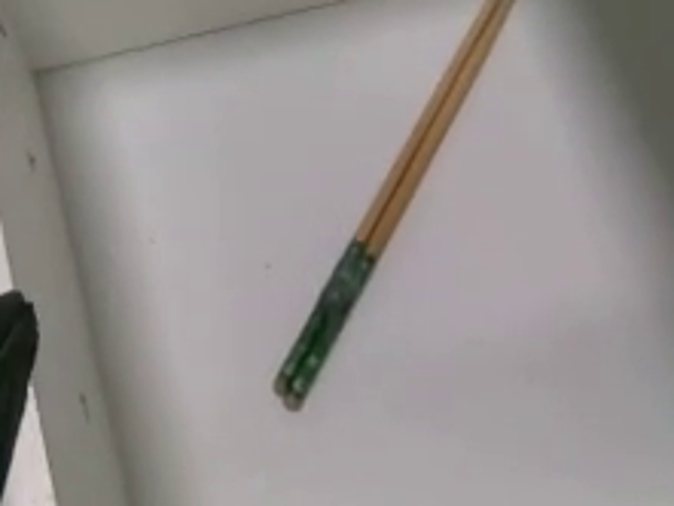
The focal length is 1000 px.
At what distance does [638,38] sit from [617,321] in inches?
5.52

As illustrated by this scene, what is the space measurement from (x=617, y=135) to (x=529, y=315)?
0.312ft

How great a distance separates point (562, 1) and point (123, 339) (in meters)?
0.255

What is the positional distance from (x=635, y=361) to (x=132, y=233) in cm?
21.9

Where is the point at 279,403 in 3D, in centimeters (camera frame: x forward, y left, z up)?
(40.1, 2.4, -6.2)

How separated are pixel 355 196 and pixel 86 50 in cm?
14.1

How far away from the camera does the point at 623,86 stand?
454 millimetres

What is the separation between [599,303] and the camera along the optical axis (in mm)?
410

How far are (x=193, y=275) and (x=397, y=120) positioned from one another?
0.378 feet

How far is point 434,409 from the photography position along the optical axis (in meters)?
0.396

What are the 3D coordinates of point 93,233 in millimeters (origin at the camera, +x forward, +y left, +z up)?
(437, 107, 8)

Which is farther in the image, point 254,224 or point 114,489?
point 254,224

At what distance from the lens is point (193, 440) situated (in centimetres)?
39.6

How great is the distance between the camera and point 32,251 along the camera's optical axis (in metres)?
0.320

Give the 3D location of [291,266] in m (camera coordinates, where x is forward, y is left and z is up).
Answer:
(0.426, 0.020, -0.007)

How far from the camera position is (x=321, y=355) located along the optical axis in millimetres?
405

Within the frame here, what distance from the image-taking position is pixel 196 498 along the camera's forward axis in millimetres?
386

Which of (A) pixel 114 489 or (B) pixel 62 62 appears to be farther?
(B) pixel 62 62

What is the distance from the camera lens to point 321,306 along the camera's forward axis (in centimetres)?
41.3

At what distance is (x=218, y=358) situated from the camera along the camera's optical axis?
1.347 feet

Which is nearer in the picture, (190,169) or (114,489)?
(114,489)
